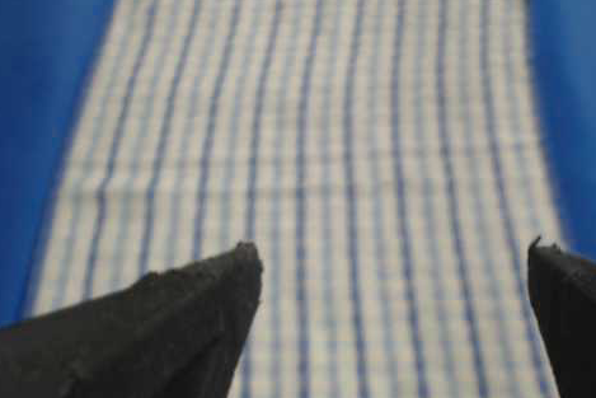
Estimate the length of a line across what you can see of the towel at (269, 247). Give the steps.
Actual size ≈ 25.3 cm
Edges: (38, 261), (560, 231)
Size in the image = √((560 - 38)² + (261 - 231)²) = 523 px
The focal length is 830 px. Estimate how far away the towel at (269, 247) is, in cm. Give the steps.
Distance = focal length · actual size / size in the image = 830 · 25.3 / 523 = 40.2 cm
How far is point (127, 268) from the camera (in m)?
0.396
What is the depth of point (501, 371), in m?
0.360
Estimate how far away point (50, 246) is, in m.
0.401
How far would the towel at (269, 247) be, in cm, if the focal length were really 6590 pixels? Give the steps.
Distance = focal length · actual size / size in the image = 6590 · 25.3 / 523 = 318.8 cm
